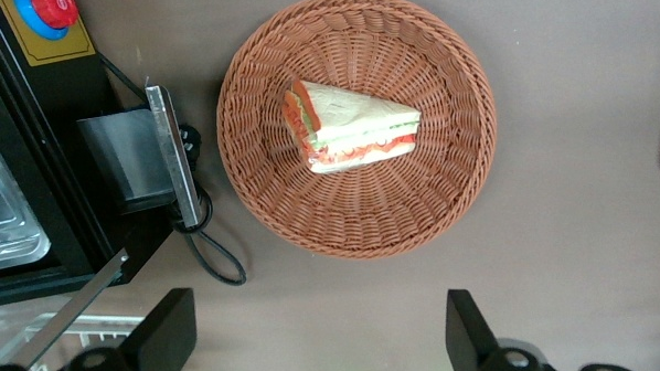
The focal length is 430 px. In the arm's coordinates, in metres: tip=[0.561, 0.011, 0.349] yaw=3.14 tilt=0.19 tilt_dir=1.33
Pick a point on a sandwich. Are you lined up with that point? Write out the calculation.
Sandwich: pixel (353, 127)
Going straight down, the gripper lands at: (353, 123)
Error right in the picture ≈ 0.000 m
Error up in the picture ≈ -0.004 m
Picture right, in the arm's axes = (cos(yaw), sin(yaw)) = (cos(3.14), sin(3.14)) = (-1.000, 0.002)
Picture up, in the arm's axes = (-sin(yaw), cos(yaw)) = (-0.002, -1.000)
Move = error right × picture right + error up × picture up = 0.000 × (-1.000, 0.002) + (-0.004) × (-0.002, -1.000) = (0.000, 0.004) m
New position = tip + move = (0.561, 0.011) + (0.000, 0.004) = (0.561, 0.015) m
Length of the move = √(0.000² + 0.004²) = 0.004 m
Lined up (within 0.02 m)? 0.004 < 0.02, so yes
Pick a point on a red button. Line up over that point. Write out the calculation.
Red button: pixel (42, 3)
Going straight down, the gripper lands at: (353, 123)
Error right in the picture ≈ -0.281 m
Error up in the picture ≈ 0.106 m
Picture right, in the arm's axes = (cos(yaw), sin(yaw)) = (cos(3.14), sin(3.14)) = (-1.000, 0.002)
Picture up, in the arm's axes = (-sin(yaw), cos(yaw)) = (-0.002, -1.000)
Move = error right × picture right + error up × picture up = -0.281 × (-1.000, 0.002) + 0.106 × (-0.002, -1.000) = (0.281, -0.107) m
New position = tip + move = (0.561, 0.011) + (0.281, -0.107) = (0.842, -0.096) m
Length of the move = √(0.281² + (-0.107)²) = 0.301 m
Lined up to begin with (within 0.02 m)? 0.301 ≥ 0.02, so no
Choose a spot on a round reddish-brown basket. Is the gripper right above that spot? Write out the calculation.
Round reddish-brown basket: pixel (265, 186)
Going straight down, the gripper lands at: (353, 123)
Error right in the picture ≈ -0.108 m
Error up in the picture ≈ -0.098 m
Picture right, in the arm's axes = (cos(yaw), sin(yaw)) = (cos(3.14), sin(3.14)) = (-1.000, 0.002)
Picture up, in the arm's axes = (-sin(yaw), cos(yaw)) = (-0.002, -1.000)
Move = error right × picture right + error up × picture up = -0.108 × (-1.000, 0.002) + (-0.098) × (-0.002, -1.000) = (0.108, 0.098) m
New position = tip + move = (0.561, 0.011) + (0.108, 0.098) = (0.669, 0.109) m
Length of the move = √(0.108² + 0.098²) = 0.146 m
Lined up (within 0.02 m)? 0.146 ≥ 0.02, so no
